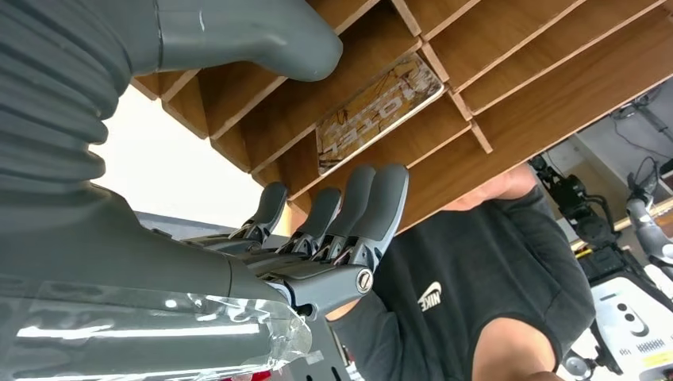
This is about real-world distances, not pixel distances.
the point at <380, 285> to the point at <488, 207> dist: 27.4 centimeters
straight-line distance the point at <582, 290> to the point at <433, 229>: 28.1 centimeters
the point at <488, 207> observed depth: 69.8 centimeters
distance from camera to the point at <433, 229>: 68.0 centimeters
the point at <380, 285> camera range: 65.6 centimeters
